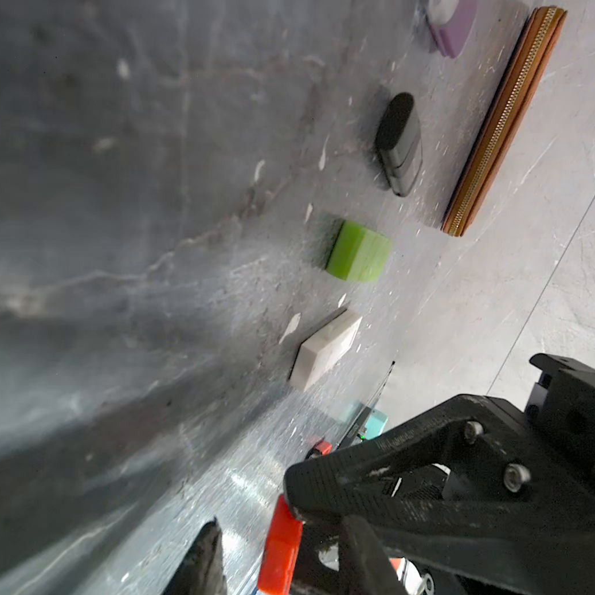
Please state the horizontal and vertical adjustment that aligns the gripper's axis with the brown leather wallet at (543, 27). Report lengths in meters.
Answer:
0.22 meters to the right / 0.15 meters up
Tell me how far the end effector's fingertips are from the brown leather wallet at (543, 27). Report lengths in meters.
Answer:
approx. 0.43 meters
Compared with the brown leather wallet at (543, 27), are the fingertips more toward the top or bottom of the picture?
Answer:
bottom
